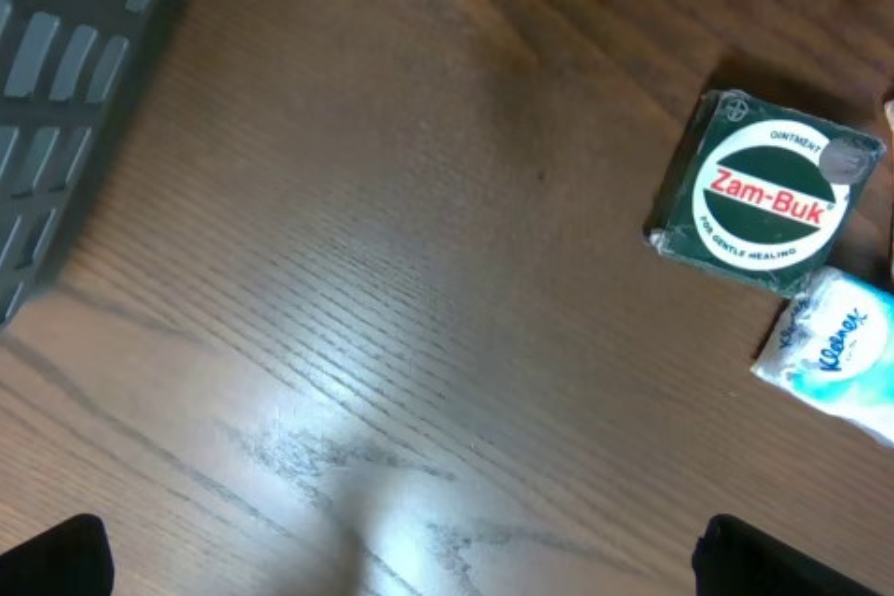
- Picture the camera frozen in place: which way must the dark green Zam-Buk tin seen at 764,185 move to reach the horizontal centre of the image?
- left
- Does the dark green Zam-Buk tin seen at 764,185 measure more than 15cm in width? Reply YES or NO.
- NO
- which way does the light blue packet move in the image to get to the dark green Zam-Buk tin seen at 764,185, up or down?
- up
- Without touching the camera, which way should the light blue packet be moved sideways so that it's centred horizontally in the frame?
- left
